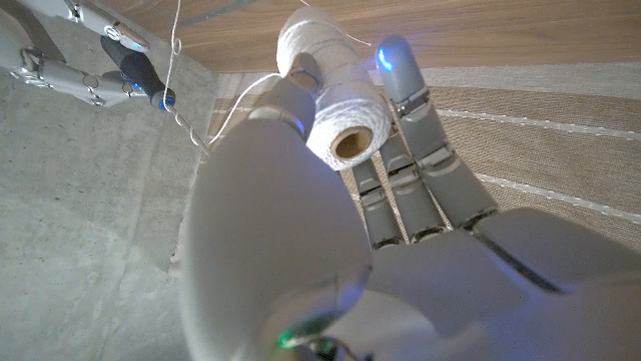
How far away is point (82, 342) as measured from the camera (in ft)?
2.682

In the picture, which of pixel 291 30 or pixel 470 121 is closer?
pixel 291 30

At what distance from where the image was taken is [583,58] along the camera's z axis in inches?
13.82

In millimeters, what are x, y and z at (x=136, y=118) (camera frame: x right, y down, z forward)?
(-662, -239, 795)

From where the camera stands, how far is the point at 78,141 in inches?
27.63

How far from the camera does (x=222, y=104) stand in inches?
36.45

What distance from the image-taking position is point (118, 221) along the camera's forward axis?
820 millimetres

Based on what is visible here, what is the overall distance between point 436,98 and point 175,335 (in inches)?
55.13

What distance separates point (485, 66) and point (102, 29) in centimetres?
59.8

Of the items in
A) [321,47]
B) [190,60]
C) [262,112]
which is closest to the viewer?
[262,112]

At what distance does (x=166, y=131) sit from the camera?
871 millimetres

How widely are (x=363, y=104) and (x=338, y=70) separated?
2.7 centimetres

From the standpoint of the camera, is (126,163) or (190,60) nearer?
(126,163)

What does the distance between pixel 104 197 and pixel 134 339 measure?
0.591 metres

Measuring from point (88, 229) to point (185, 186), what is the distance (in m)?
0.325

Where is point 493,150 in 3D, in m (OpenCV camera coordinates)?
(0.312, -0.067, 0.402)

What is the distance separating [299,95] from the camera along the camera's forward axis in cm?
9.5

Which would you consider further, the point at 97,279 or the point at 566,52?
the point at 97,279

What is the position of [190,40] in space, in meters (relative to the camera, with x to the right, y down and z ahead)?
(-0.436, -0.462, 0.740)

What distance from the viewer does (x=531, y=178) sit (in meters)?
0.367

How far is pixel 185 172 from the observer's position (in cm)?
95.5

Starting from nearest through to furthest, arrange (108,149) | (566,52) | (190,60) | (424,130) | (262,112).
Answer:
(262,112)
(424,130)
(566,52)
(108,149)
(190,60)

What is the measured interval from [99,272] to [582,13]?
135.7 centimetres
